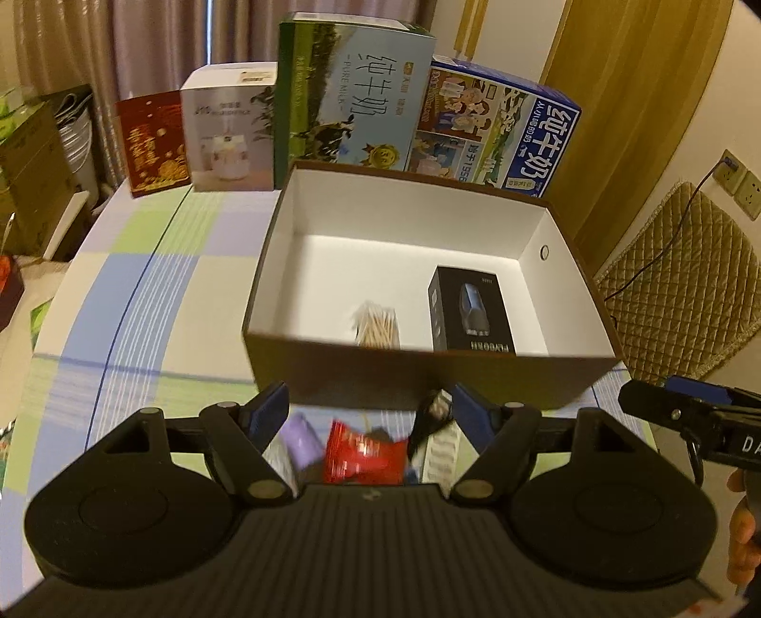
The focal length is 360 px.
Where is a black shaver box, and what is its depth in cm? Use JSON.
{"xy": [469, 316], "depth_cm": 37.4}
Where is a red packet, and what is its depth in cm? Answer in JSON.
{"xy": [151, 121], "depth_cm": 39.9}
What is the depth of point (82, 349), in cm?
31.2
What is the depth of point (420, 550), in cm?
4.5
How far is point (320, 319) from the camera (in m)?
0.398
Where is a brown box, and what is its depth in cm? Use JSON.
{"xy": [352, 236], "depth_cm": 48.4}
